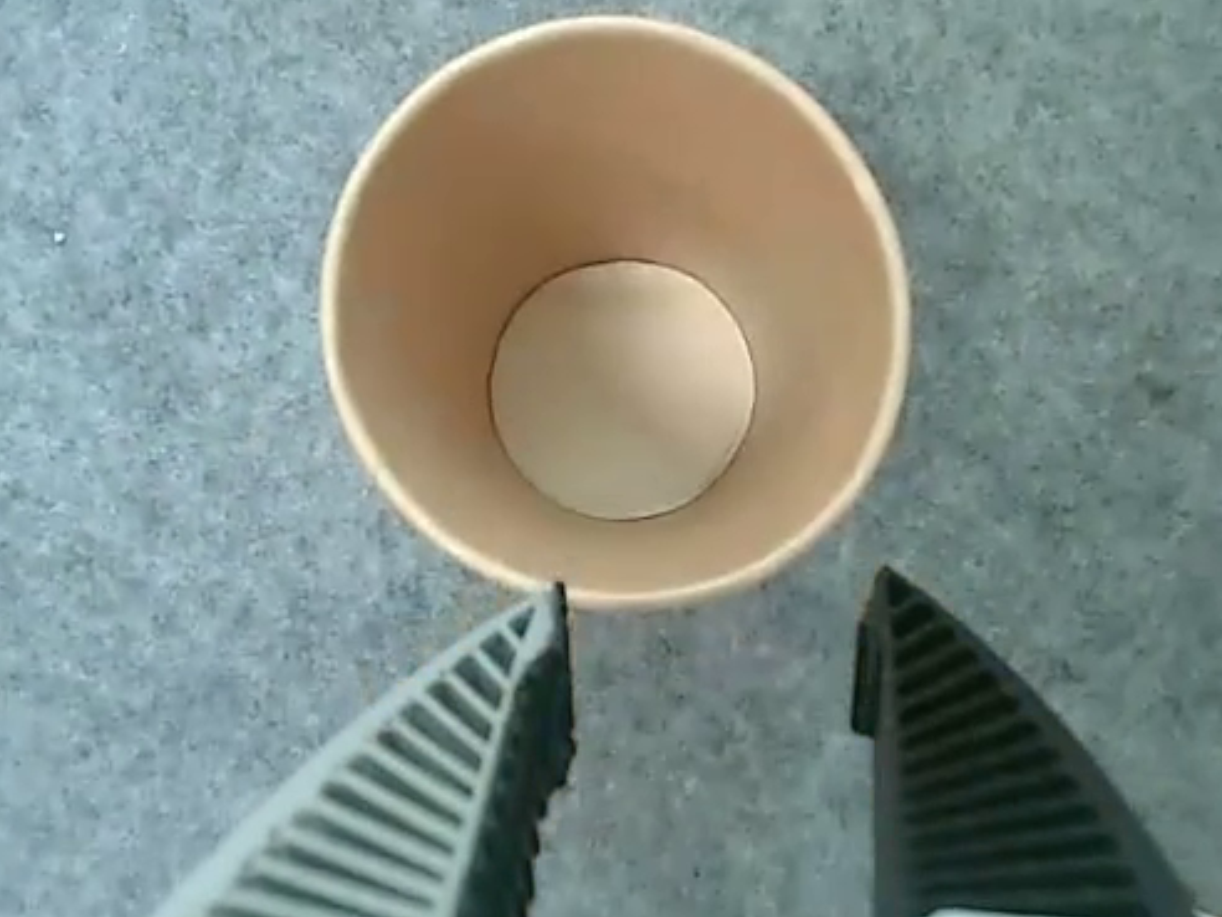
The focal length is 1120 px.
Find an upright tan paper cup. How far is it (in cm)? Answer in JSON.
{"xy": [617, 309], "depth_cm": 22.4}
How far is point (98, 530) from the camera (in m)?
0.22
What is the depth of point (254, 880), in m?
0.09
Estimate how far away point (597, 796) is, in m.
0.22
